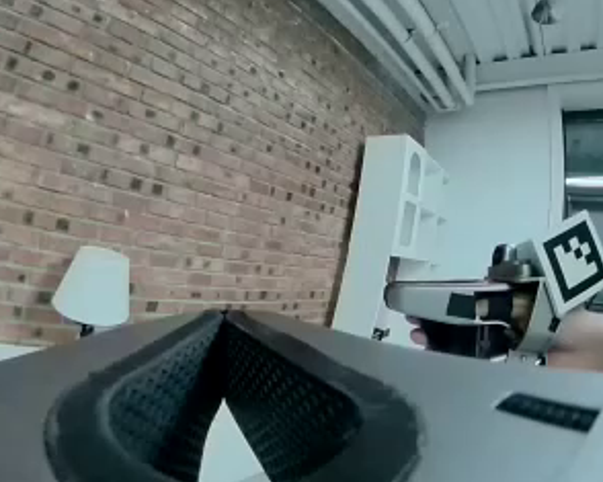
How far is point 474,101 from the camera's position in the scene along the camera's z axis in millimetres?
2519

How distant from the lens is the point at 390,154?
175.0 cm

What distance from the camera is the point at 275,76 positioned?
1282 millimetres

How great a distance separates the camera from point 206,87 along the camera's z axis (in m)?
1.017

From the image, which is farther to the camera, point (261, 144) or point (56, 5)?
point (261, 144)

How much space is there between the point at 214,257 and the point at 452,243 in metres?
2.026

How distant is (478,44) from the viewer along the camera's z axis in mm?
2159

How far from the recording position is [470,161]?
250.8cm

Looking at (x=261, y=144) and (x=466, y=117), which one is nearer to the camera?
(x=261, y=144)

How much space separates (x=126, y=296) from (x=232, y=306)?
0.591 m

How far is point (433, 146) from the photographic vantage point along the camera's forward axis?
267.8 centimetres

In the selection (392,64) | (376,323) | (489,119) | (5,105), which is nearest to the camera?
(5,105)

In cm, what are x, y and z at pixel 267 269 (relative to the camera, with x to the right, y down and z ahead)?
(-15.4, 13.6, 146.7)

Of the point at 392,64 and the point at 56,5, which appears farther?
the point at 392,64

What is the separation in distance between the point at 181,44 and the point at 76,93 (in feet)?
1.433

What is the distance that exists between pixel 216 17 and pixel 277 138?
0.602 m

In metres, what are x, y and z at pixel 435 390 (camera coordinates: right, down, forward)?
(0.032, 0.036, 0.073)

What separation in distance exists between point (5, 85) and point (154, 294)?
84.8cm

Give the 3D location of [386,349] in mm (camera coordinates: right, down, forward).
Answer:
(26, 33, 97)

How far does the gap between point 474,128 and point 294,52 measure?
75.75 inches

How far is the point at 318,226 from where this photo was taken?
171.0 centimetres

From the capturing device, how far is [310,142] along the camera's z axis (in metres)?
1.544

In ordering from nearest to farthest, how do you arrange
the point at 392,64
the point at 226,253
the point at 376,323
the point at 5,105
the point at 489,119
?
the point at 5,105 → the point at 226,253 → the point at 376,323 → the point at 392,64 → the point at 489,119
